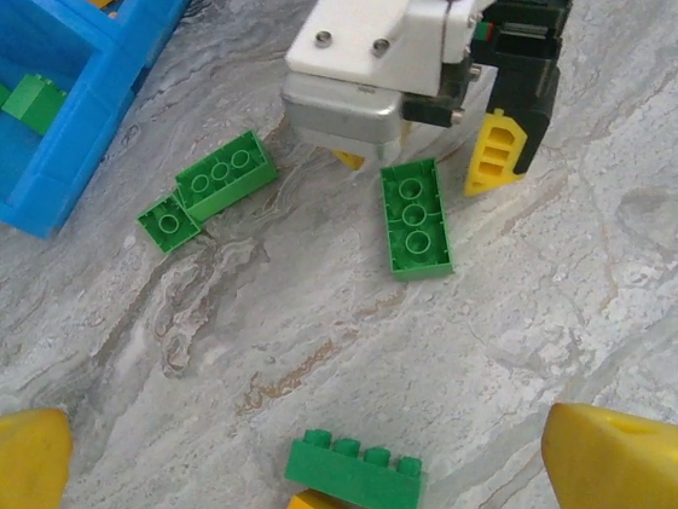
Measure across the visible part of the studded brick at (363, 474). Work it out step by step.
True span ≈ 6.3 cm
Edges: (290, 451), (420, 493)
Span in pixels = √((420 - 290)² + (493 - 451)²) = 137 px
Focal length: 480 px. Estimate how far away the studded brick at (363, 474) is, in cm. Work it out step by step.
Depth = focal length · true span / span in pixels = 480 · 6.3 / 137 = 22.1 cm
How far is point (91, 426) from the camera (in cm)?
31.5
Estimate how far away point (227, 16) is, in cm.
39.0
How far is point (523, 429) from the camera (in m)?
0.23
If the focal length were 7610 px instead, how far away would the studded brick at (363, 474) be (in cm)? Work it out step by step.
Depth = focal length · true span / span in pixels = 7610 · 6.3 / 137 = 349.9 cm
